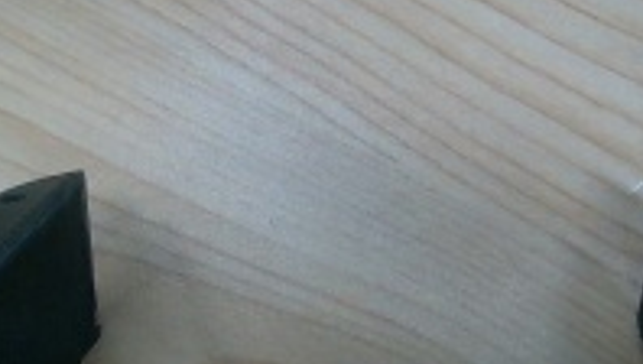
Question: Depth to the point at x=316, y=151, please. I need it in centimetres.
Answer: 11.5cm.

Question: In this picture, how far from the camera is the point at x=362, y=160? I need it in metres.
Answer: 0.114m.

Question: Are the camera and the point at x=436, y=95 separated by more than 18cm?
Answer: No.

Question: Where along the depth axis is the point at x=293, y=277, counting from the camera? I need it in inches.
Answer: 4.1in.

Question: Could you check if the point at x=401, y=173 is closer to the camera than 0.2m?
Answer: Yes.

